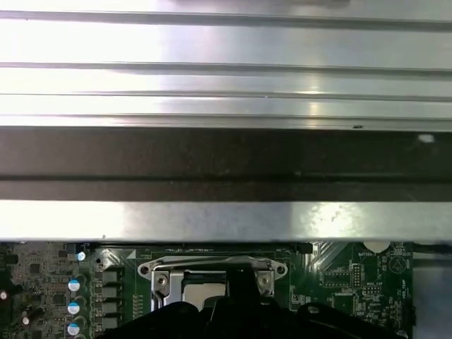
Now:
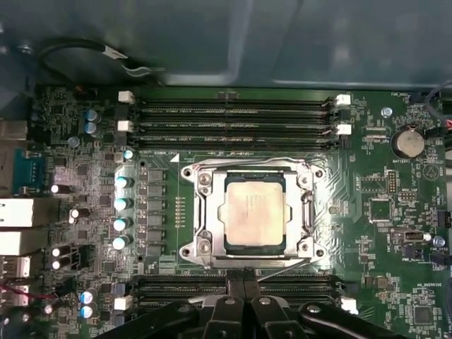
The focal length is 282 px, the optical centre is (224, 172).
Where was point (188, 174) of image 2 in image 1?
[145, 271]
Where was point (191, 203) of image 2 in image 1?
[148, 301]
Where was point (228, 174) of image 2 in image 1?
[185, 274]
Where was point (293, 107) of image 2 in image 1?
hidden
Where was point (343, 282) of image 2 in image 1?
out of view
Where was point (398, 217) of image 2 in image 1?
[362, 311]
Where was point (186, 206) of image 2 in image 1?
[144, 304]
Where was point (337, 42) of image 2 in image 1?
hidden
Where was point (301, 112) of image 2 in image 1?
hidden
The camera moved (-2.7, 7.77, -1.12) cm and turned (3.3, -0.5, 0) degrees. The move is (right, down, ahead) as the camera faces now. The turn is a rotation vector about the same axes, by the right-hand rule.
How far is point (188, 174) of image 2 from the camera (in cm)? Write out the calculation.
In image 1: (145, 271)
Lens distortion: small
With the camera's turn undone = (145, 271) rotated by (-3.3, 0.5, 0) degrees = (146, 289)
Shift in y = 289 - 174 = 115 px
Pixels from centre = 289 - 172 = 117 px
Depth = (focal length * move down - pixels from centre * move ahead) / shift = (282 * 7.77 - 117 * (-1.12)) / 115 = (2191.14 - (-131.04)) / 115 = 2322.18 / 115 = 20.2 cm
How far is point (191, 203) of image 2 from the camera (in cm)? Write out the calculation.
In image 1: (148, 301)
Lens distortion: small
With the camera's turn undone = (148, 301) rotated by (-3.3, 0.5, 0) degrees = (148, 321)
Shift in y = 321 - 203 = 118 px
Pixels from centre = 321 - 172 = 149 px
Depth = (focal length * move down - pixels from centre * move ahead) / shift = (282 * 7.77 - 149 * (-1.12)) / 118 = (2191.14 - (-166.88)) / 118 = 2358.02 / 118 = 20.0 cm
